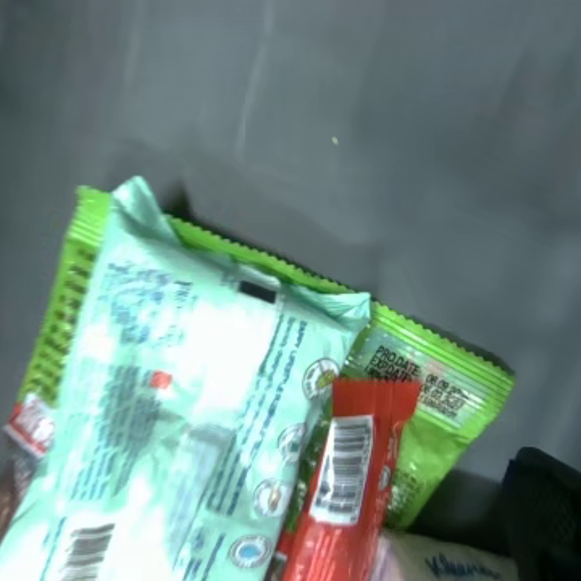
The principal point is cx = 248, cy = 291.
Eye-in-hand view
Operator: The camera defines the axes x right, y down, z forward. What's the position of the barcode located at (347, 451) relative to it in millimeters?
Robot: [29, 46, 151]
Operator: pos of the pale green wipes packet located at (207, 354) relative to cam, x right, y down, z forward, in millimeters
Robot: [-11, 17, 143]
